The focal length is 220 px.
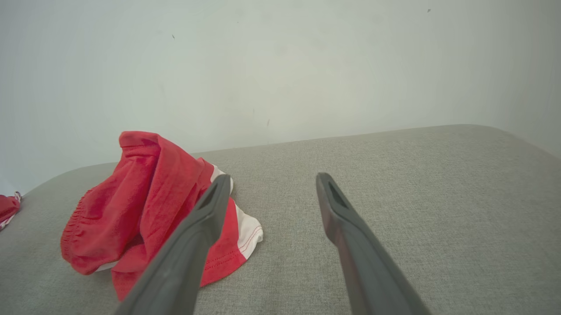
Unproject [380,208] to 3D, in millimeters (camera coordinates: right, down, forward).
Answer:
(109, 38, 236)

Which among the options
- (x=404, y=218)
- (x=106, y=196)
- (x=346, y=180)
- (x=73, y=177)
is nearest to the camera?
(x=106, y=196)

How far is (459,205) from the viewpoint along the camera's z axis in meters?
0.222

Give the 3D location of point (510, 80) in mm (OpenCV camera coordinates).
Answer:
(520, -212, 456)

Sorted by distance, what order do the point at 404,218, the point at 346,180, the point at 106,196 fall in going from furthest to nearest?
1. the point at 346,180
2. the point at 404,218
3. the point at 106,196

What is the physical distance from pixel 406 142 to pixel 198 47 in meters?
0.505

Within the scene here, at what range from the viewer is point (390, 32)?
45.0 cm

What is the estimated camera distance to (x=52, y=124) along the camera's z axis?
66.5 cm

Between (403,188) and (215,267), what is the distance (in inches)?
9.01

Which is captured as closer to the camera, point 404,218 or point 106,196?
point 106,196

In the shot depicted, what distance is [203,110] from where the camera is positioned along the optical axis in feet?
1.928

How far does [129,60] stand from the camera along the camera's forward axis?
540mm

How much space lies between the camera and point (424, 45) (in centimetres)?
45.2

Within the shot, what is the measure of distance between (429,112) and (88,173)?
0.817 metres

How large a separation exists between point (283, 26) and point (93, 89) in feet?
1.851

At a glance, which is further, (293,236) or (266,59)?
(266,59)

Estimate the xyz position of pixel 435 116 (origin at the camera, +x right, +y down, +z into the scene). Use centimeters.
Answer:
(38.0, -14.1, 51.8)

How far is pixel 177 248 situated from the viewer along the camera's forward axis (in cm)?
6.8

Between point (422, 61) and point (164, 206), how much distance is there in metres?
0.576

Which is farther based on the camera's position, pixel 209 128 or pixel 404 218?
pixel 209 128

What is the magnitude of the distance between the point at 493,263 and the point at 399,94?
444mm

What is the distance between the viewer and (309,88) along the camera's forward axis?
528 millimetres

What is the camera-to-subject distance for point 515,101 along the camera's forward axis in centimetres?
47.5
